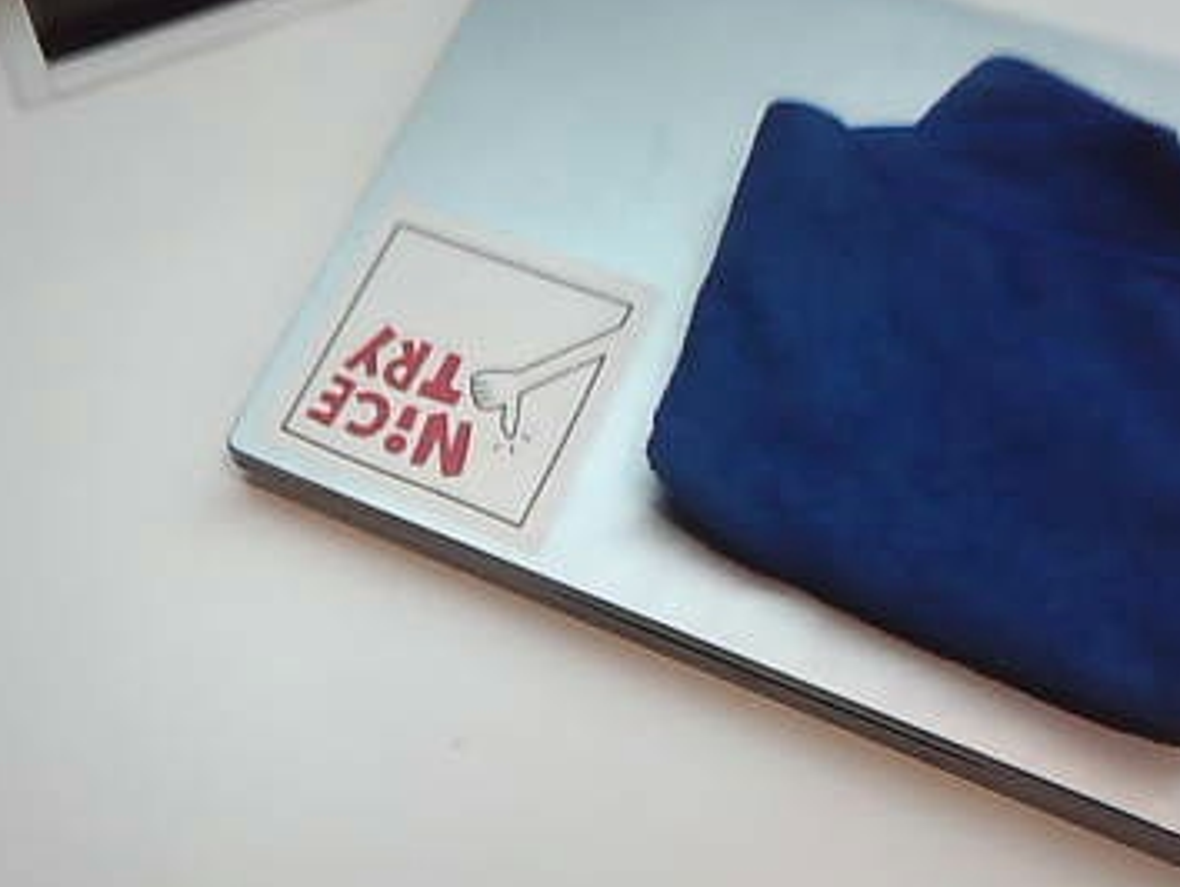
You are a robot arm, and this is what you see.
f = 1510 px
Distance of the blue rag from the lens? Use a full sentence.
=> From the lens, the blue rag is about 399 millimeters away.
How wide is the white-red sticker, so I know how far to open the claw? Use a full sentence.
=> To grasp the white-red sticker, the gripper must open about 78 millimeters.
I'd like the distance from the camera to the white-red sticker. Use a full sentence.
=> The camera is separated from the white-red sticker by 438 millimeters.
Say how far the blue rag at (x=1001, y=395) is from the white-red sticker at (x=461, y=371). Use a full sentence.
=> Taking depth into account, the blue rag at (x=1001, y=395) and the white-red sticker at (x=461, y=371) are 147 millimeters apart.
